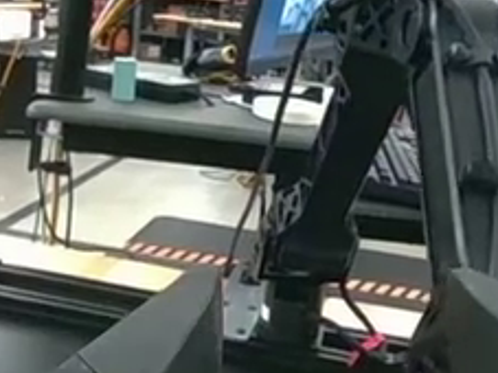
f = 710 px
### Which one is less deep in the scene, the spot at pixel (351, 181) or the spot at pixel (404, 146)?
The spot at pixel (351, 181).

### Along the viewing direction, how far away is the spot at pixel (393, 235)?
988 mm.

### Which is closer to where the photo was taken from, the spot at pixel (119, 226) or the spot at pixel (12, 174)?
The spot at pixel (119, 226).

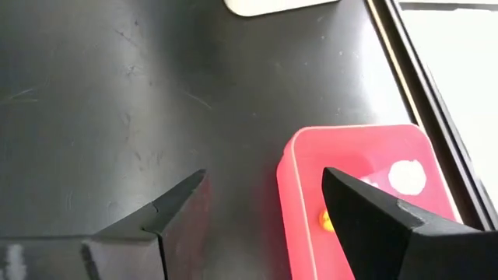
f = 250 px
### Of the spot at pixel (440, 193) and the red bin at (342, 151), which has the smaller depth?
The spot at pixel (440, 193).

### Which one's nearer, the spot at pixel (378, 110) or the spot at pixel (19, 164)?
The spot at pixel (19, 164).

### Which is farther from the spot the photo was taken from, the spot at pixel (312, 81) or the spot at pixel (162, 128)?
The spot at pixel (312, 81).

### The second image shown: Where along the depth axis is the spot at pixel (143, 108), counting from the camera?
248 mm.

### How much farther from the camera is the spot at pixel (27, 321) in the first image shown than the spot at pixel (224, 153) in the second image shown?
443 mm.

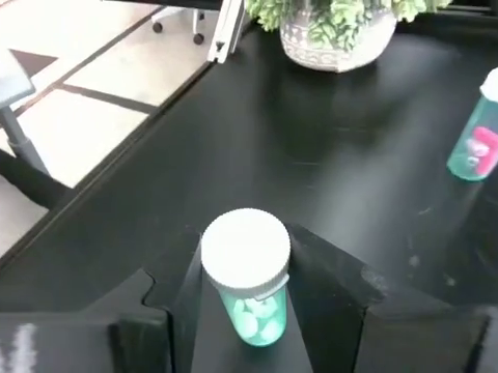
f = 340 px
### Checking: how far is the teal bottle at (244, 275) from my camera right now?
91 mm.

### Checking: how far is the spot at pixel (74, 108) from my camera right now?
1401 mm.

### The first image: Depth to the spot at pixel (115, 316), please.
696 mm.

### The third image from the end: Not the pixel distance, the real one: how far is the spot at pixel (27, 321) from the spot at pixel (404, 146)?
736 mm.

